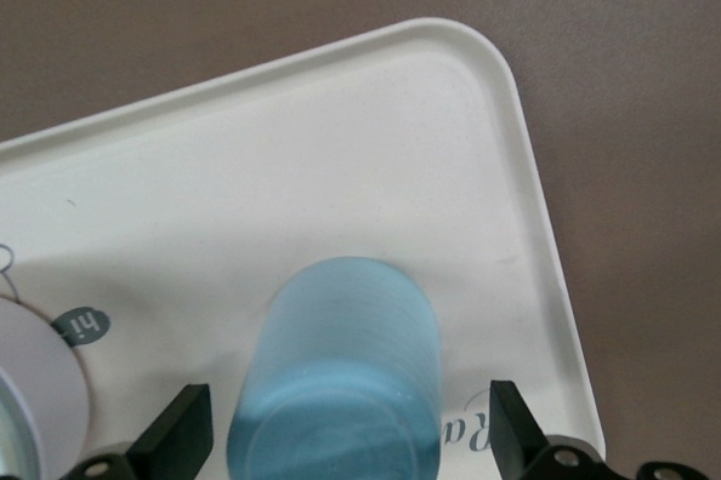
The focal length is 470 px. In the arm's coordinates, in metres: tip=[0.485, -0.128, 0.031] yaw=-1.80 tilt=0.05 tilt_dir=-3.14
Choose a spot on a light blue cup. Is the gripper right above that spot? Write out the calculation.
Light blue cup: pixel (336, 420)
Where the gripper would land: (352, 391)
Offset right in the image ≈ -0.001 m
Offset up in the image ≈ 0.017 m, ignoring height (the point only appears below the landing spot because of the viewpoint)
Image right, in the arm's axes = (cos(yaw), sin(yaw)) = (cos(-1.80), sin(-1.80)) = (-0.227, -0.974)
Image up, in the arm's axes = (-sin(yaw), cos(yaw)) = (0.974, -0.227)
Move = offset right × image right + offset up × image up = -0.001 × (-0.227, -0.974) + 0.017 × (0.974, -0.227) = (0.017, -0.003) m
Target = tip + move = (0.485, -0.128) + (0.017, -0.003) = (0.502, -0.131) m
Length of the move = √(0.017² + (-0.003)²) = 0.017 m
Lined up (within 0.02 m)? 0.017 < 0.02, so yes
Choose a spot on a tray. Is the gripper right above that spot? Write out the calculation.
Tray: pixel (158, 217)
Where the gripper would land: (352, 391)
Offset right in the image ≈ -0.079 m
Offset up in the image ≈ 0.058 m
Image right, in the arm's axes = (cos(yaw), sin(yaw)) = (cos(-1.80), sin(-1.80)) = (-0.227, -0.974)
Image up, in the arm's axes = (-sin(yaw), cos(yaw)) = (0.974, -0.227)
Move = offset right × image right + offset up × image up = -0.079 × (-0.227, -0.974) + 0.058 × (0.974, -0.227) = (0.074, 0.064) m
Target = tip + move = (0.485, -0.128) + (0.074, 0.064) = (0.559, -0.064) m
Length of the move = √(0.074² + 0.064²) = 0.098 m
Lined up (within 0.02 m)? 0.098 ≥ 0.02, so no
